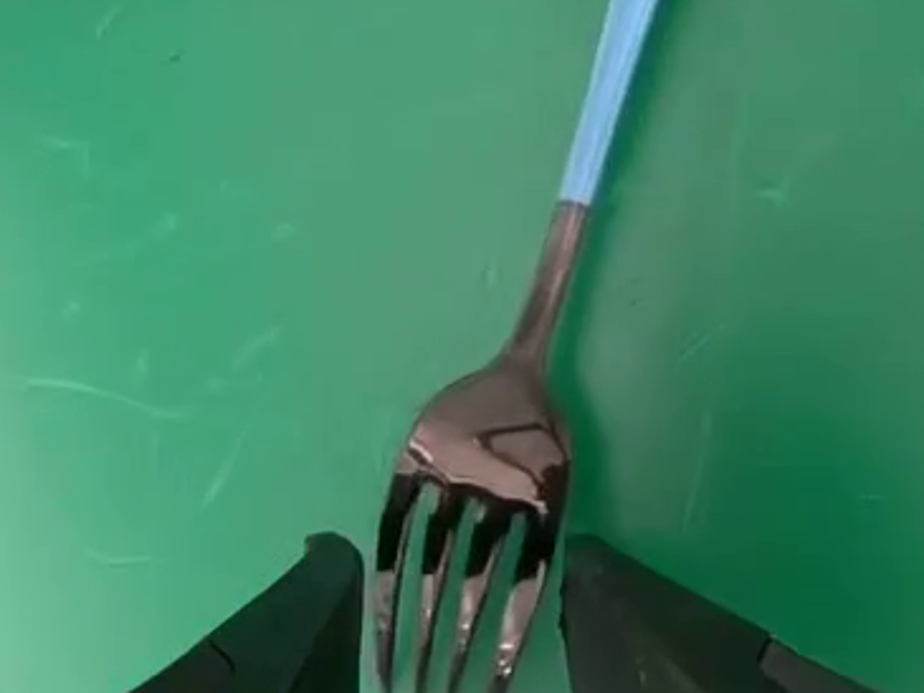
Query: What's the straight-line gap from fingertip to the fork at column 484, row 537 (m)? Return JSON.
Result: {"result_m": 0.005}
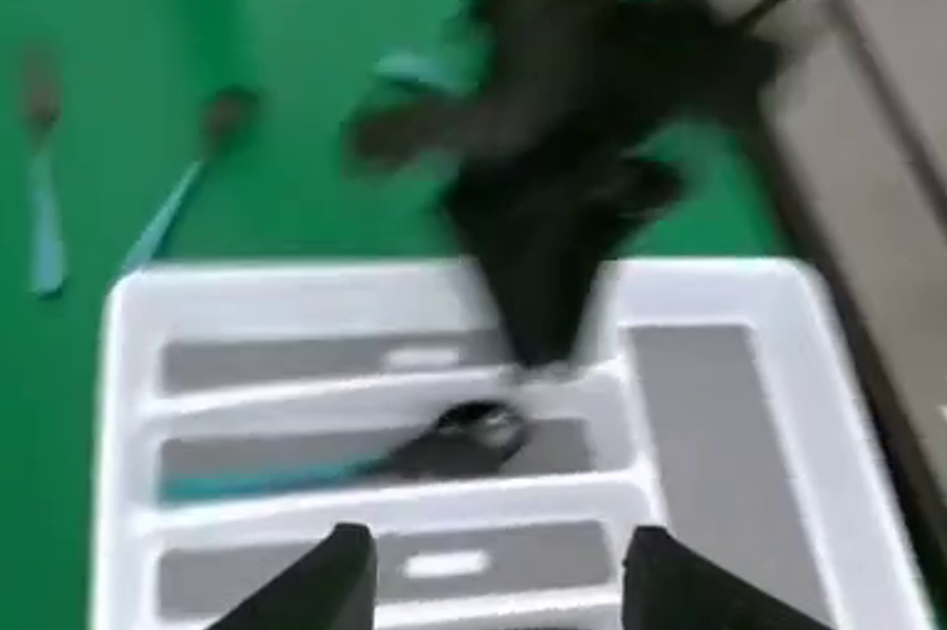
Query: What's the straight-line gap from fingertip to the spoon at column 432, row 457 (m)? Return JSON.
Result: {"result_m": 0.308}
